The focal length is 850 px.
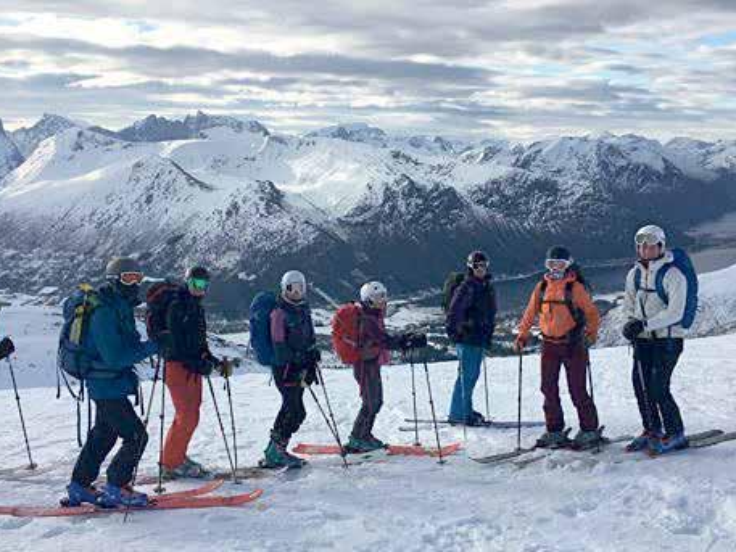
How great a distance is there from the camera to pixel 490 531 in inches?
362

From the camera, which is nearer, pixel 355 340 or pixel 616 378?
pixel 355 340

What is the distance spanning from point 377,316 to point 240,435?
388cm

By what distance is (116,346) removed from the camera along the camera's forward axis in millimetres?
10028

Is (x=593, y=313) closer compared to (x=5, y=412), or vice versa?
(x=593, y=313)

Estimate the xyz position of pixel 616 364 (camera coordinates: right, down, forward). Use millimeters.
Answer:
(6395, 2288, 22129)

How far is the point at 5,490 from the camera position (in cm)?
1153

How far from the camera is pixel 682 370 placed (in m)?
19.4

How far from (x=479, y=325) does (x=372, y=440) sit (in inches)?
113

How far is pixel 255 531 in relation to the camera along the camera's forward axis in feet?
31.0

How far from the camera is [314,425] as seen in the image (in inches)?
606

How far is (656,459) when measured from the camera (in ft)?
37.1

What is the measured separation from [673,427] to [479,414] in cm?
382

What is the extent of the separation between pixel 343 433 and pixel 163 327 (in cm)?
461

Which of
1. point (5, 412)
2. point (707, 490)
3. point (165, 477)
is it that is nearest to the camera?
point (707, 490)

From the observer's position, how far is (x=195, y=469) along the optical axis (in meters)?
11.8

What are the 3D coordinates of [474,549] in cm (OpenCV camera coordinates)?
(109, 282, 879)

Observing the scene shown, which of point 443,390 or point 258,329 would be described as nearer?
point 258,329

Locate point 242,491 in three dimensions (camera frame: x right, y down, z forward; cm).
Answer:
(-164, 282, 1105)

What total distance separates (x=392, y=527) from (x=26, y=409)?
12.9 meters

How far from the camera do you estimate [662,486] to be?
10.1 meters

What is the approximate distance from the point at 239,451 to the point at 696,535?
7336mm

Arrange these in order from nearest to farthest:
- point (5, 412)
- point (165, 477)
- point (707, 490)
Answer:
point (707, 490) → point (165, 477) → point (5, 412)
